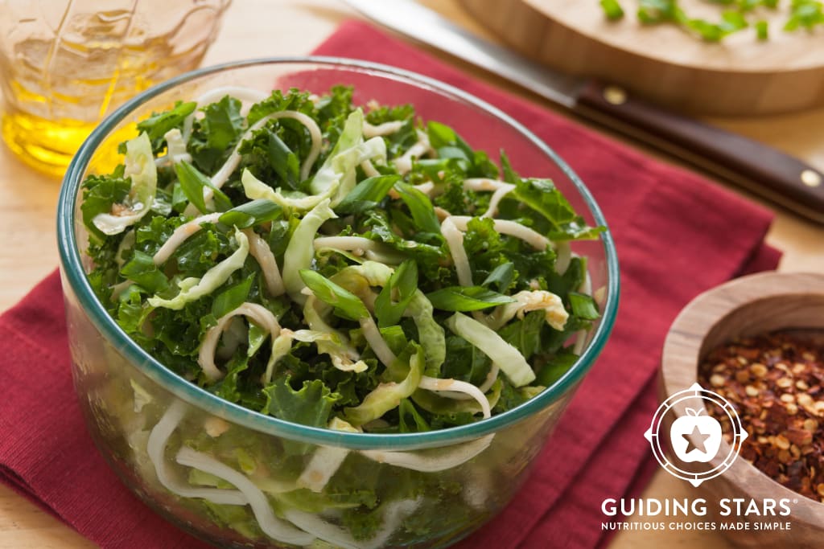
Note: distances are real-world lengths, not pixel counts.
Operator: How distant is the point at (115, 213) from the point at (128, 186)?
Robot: Roughly 1.1 cm.
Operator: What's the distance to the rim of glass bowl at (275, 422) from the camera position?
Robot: Estimated at 41.8 cm.
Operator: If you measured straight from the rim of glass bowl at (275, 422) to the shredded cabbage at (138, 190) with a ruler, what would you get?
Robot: That's roughly 11.0 cm.
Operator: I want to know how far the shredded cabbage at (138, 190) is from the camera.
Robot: I'd say 48.4 cm.
